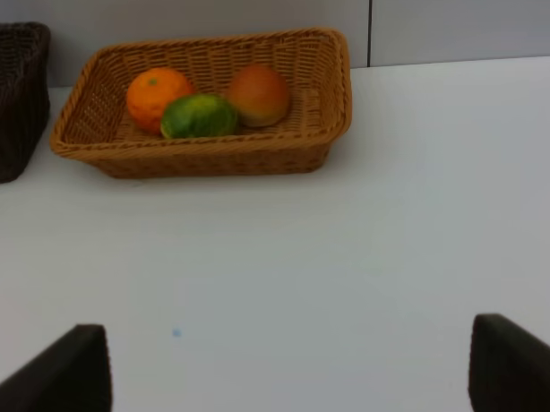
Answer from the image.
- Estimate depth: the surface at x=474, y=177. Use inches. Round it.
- 19in, roughly.
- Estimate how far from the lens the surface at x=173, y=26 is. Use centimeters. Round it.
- Estimated at 60cm.
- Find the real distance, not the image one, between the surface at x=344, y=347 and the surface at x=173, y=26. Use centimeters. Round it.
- About 41cm.
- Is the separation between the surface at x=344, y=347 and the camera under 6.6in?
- no
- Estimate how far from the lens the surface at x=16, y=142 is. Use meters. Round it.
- Its depth is about 0.53m.
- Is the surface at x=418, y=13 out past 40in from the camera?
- no
